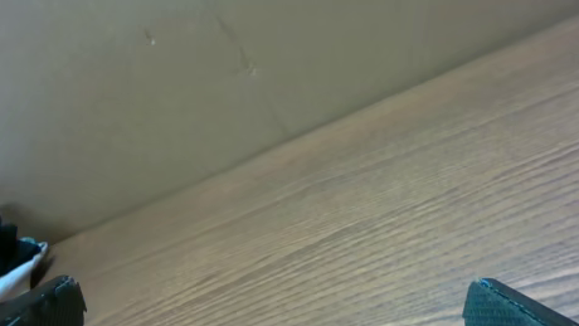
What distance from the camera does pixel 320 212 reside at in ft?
1.489

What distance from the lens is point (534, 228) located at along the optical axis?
0.307 m

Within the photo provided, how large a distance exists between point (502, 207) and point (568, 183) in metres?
0.051

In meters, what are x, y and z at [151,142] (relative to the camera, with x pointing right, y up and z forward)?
(-0.224, 0.033, 0.653)

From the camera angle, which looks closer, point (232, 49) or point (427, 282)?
point (427, 282)

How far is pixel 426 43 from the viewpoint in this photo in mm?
572

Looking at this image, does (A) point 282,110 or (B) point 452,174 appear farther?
(A) point 282,110

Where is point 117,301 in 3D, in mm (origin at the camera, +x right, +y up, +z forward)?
(-213, -171, 500)

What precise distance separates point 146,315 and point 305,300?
0.198 metres

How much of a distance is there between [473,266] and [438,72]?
0.366m

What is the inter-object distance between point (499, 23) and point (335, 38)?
8.76 inches

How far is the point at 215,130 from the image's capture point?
0.642 metres

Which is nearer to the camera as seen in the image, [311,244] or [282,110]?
[311,244]

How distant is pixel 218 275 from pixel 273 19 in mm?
338

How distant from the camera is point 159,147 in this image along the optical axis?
0.658m

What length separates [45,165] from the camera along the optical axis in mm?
680

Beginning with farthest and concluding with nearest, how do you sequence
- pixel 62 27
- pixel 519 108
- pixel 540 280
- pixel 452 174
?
pixel 62 27, pixel 519 108, pixel 452 174, pixel 540 280

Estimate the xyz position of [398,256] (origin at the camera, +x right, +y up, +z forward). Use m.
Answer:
(0.090, -0.078, 0.348)

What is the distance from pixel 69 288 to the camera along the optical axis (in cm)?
8.9

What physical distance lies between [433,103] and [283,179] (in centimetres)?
21.8

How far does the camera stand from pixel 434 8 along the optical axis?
545 millimetres

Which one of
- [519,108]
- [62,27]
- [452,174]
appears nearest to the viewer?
[452,174]

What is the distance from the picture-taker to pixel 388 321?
0.987 feet
